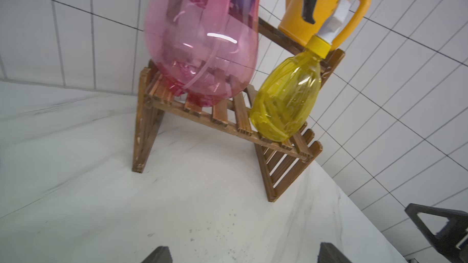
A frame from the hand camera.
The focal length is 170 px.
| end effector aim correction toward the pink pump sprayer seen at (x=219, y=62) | 1.9 centimeters left, 8.7 centimeters up. |
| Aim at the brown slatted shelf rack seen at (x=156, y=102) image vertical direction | Up. |
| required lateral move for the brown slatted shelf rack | Left. |
